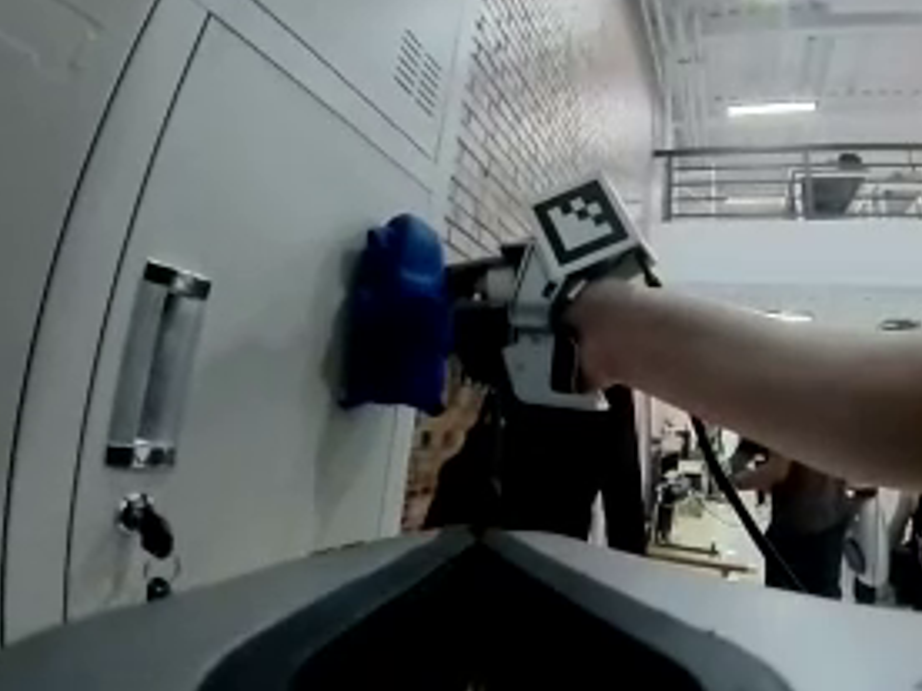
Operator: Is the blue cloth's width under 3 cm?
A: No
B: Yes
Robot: A
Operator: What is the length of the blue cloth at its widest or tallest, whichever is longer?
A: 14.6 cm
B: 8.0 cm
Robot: A
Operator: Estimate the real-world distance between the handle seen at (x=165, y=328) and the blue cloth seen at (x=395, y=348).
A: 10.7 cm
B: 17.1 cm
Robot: B
